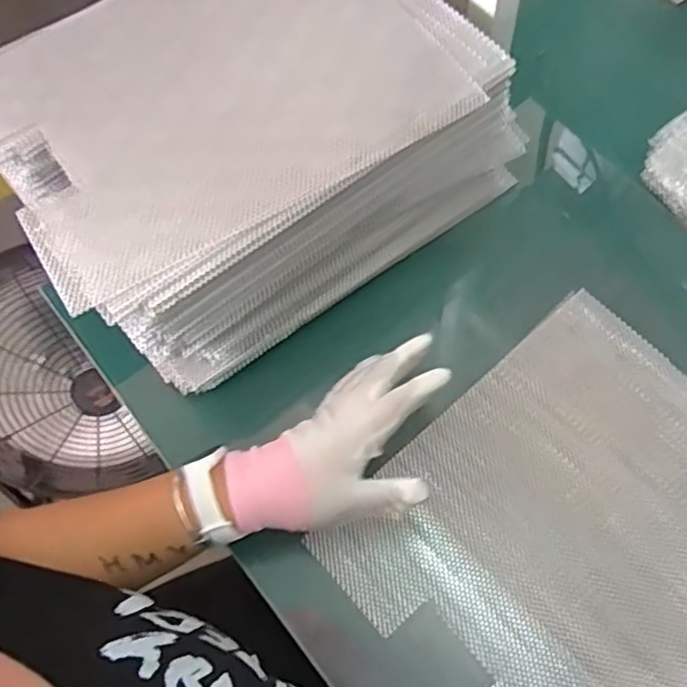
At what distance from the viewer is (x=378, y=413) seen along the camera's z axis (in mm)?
447

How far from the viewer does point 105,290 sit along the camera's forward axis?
17.38 inches

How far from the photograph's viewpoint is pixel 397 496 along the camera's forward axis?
1.409 ft

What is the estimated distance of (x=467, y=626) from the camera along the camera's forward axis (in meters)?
0.469

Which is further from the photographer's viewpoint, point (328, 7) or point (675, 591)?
point (328, 7)

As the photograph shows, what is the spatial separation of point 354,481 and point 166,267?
0.189 meters

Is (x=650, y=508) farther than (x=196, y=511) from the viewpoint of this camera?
Yes

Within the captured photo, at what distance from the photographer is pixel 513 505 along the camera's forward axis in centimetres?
50.5

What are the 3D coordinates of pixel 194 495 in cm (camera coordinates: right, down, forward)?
(-9.9, 10.2, 44.4)

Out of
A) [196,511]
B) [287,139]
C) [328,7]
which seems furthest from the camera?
[328,7]

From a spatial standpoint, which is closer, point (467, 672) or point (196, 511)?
point (196, 511)

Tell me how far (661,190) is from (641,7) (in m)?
0.286

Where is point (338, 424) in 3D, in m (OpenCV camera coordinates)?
(-0.003, 0.057, 0.457)

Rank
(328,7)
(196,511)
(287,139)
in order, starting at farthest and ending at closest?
1. (328,7)
2. (287,139)
3. (196,511)

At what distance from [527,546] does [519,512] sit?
28 millimetres

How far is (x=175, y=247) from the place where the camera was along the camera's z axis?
45.5 cm

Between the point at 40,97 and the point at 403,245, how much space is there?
303 millimetres

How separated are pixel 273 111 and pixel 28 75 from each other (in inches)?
7.95

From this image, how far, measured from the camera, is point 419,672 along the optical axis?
56.9cm

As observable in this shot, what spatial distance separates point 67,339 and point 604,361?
0.799 metres

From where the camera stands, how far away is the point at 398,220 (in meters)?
0.558

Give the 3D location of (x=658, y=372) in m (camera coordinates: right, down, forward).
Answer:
(0.272, 0.025, 0.537)

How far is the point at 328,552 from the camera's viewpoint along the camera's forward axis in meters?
0.499
